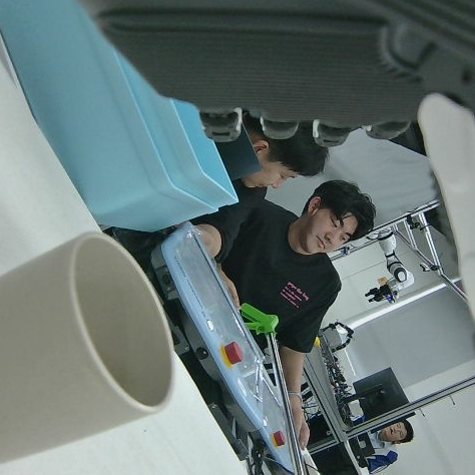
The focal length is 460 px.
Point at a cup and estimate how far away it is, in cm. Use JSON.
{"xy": [68, 344], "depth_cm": 15.6}
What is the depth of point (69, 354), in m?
0.157
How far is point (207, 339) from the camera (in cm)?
60.4
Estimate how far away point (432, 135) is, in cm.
8.7
